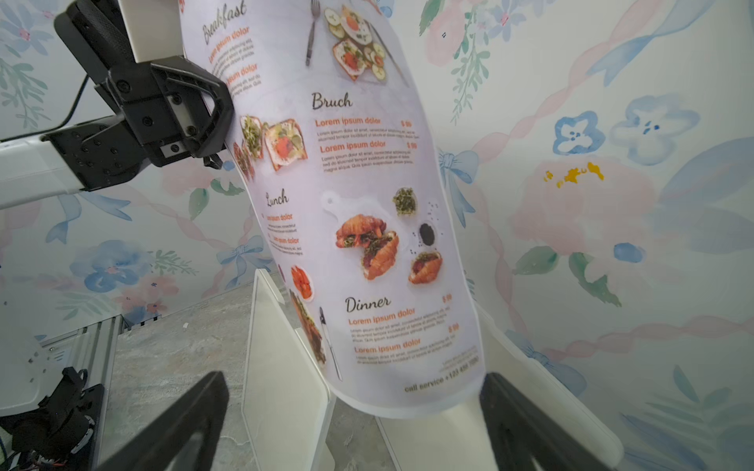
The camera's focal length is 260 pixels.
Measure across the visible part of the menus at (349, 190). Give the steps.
Actual span ≈ 12.1 cm
Opposite edges: (261, 228), (435, 153)
Apparent span = sqrt((435 - 261)^2 + (228 - 153)^2) = 189 px
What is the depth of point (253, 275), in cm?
89.3
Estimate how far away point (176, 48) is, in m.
0.204
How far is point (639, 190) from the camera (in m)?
0.346
